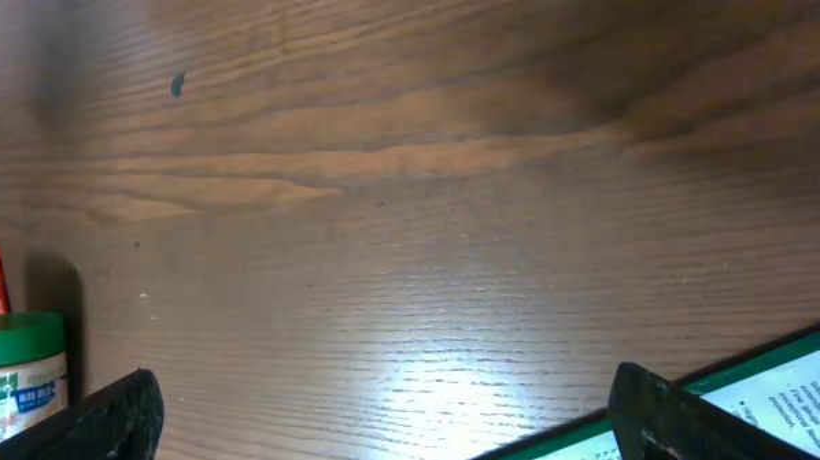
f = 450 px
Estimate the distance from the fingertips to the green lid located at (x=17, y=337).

Approximately 12.3 in

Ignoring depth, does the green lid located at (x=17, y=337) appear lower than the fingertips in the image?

No

